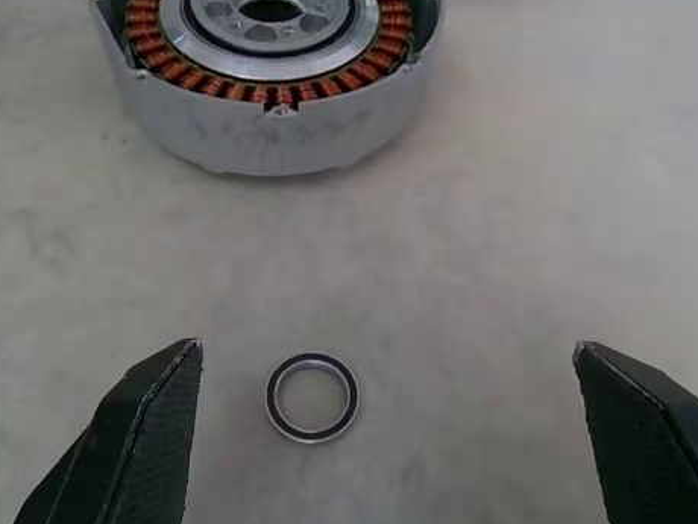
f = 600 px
Looking through the camera, pixel (460, 447) is about 5 in away.
The depth at pixel (372, 132) is 6 in.
The Euclidean distance from pixel (358, 90) to pixel (384, 515) measures 4 in.
